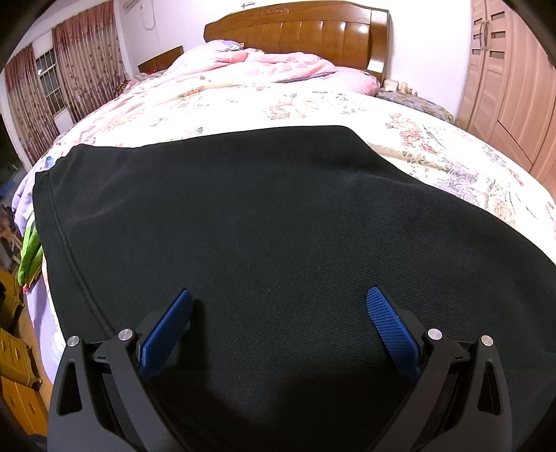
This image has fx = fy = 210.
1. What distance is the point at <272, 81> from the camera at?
76.6 cm
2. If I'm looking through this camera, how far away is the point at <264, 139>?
19.0 cm
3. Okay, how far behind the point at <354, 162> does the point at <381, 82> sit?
95.4 cm
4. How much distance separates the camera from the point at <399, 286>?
10.4 cm
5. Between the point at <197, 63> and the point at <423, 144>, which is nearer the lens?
The point at <423, 144>
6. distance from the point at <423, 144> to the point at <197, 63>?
156.4 cm
